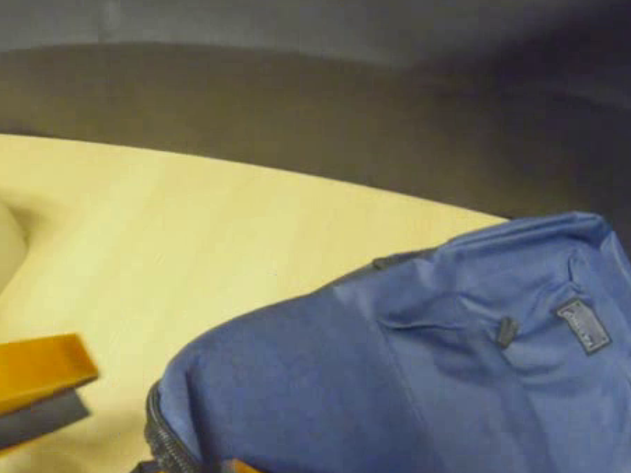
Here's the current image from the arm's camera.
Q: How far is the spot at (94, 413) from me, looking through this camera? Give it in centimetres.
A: 33 centimetres.
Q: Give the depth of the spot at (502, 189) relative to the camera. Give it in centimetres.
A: 43 centimetres.
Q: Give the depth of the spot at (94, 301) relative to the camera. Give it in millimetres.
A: 408 millimetres.
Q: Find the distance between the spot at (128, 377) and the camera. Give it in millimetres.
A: 356 millimetres.
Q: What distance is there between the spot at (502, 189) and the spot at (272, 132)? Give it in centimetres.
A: 24 centimetres.
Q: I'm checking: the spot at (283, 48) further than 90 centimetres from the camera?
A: No.
